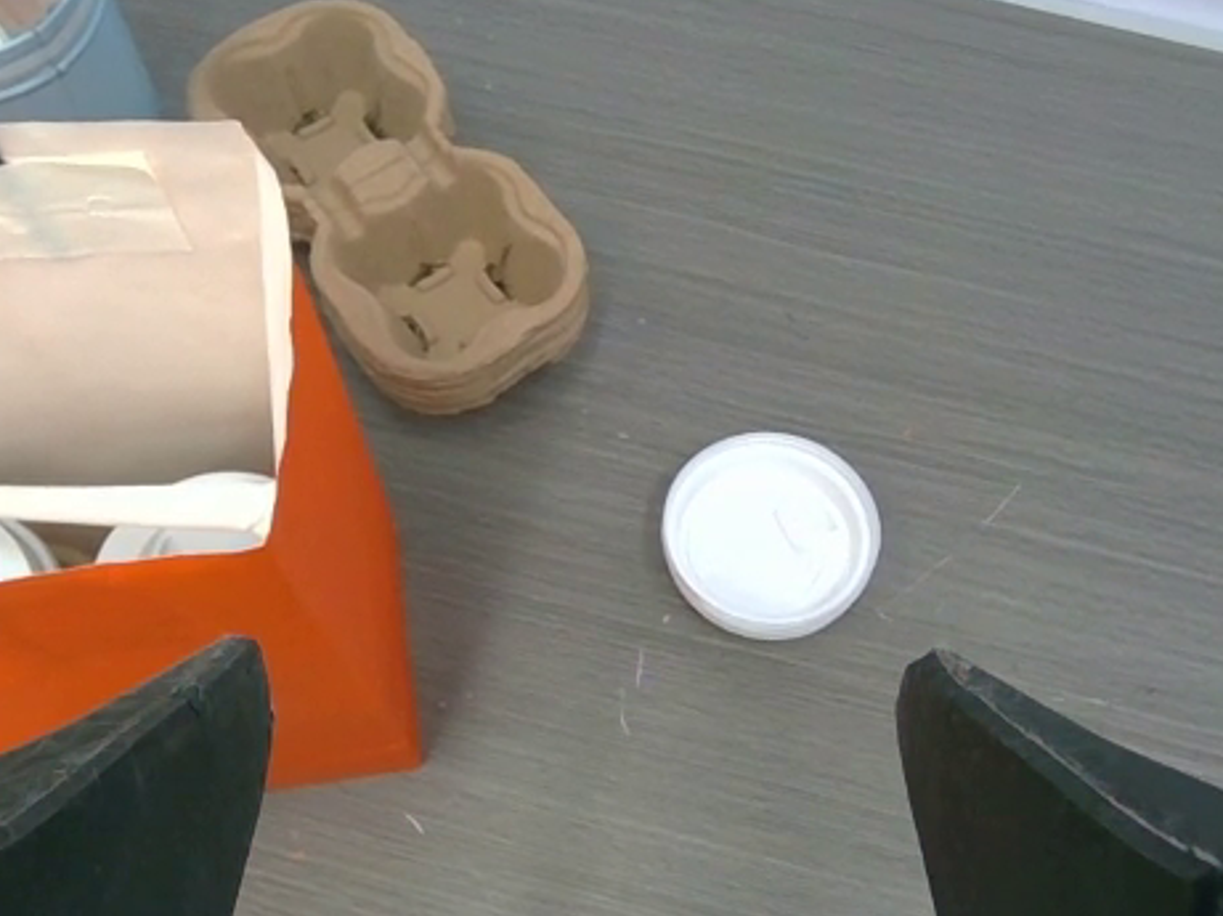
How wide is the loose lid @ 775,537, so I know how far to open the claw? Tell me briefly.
Roughly 94 millimeters.

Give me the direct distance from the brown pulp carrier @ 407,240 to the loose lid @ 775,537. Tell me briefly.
Just about 211 millimeters.

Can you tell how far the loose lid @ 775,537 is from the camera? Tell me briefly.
500 millimeters, roughly.

